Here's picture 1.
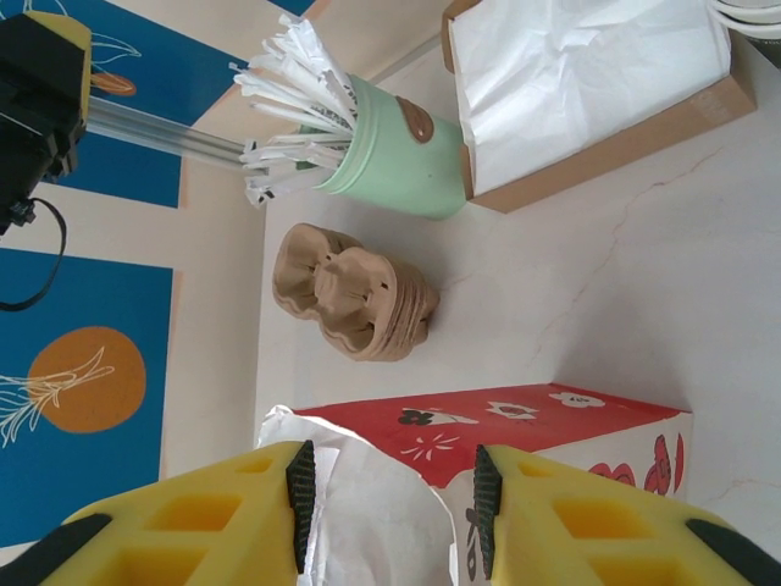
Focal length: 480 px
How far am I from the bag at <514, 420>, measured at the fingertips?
Distance from the fingertips to the bag at <514, 420>: 0.168 metres.
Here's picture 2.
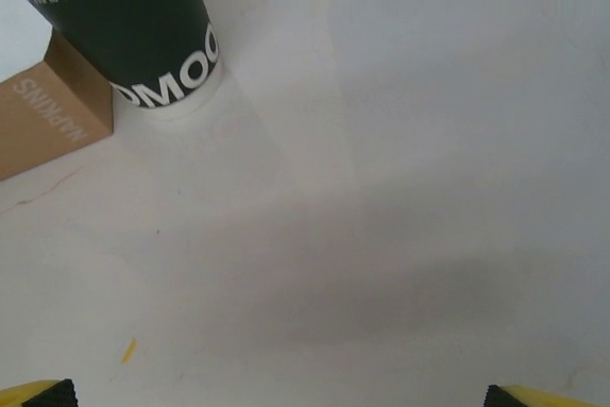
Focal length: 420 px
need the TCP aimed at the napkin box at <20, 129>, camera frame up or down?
As shown by the wrist cam, the gripper reaches the napkin box at <20, 129> in aim by moving up.
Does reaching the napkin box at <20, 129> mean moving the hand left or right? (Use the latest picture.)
With the gripper as reference, the napkin box at <20, 129> sits to the left.
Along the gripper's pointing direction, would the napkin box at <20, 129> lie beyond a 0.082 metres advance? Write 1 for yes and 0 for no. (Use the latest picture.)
1
